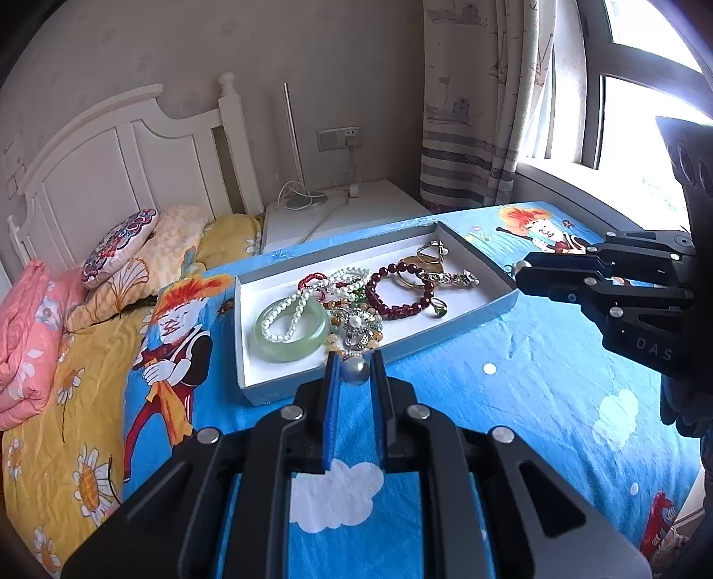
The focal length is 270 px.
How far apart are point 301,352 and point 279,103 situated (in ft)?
3.139

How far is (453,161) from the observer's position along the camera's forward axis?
2.488 ft

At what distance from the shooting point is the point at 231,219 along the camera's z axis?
2.967 ft

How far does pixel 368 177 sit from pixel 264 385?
1034mm

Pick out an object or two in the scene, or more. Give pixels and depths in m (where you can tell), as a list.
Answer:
- green jade bangle (317,332)
- dark red bead bracelet (401,290)
- white nightstand (348,214): 0.832 m
- striped curtain (467,111): 0.660 m
- grey pearl earring (354,370): 0.120 m
- grey-blue tray (498,306): 0.253 m

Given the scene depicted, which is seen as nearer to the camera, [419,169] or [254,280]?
[254,280]

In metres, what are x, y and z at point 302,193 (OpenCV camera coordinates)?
(-0.197, -0.367, 0.958)

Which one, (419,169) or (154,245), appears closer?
(154,245)

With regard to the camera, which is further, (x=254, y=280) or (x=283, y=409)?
(x=254, y=280)

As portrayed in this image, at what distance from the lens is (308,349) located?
0.249 m

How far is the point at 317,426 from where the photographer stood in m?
0.075

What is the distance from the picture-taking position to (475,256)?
318 mm

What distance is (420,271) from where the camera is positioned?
312mm

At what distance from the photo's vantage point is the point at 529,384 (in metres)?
0.204

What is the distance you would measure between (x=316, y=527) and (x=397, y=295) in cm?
24.5

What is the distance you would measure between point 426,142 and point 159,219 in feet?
3.190

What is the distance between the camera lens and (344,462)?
0.579 ft

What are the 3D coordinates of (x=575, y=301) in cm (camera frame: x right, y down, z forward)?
(11.6, 0.4, 11.1)
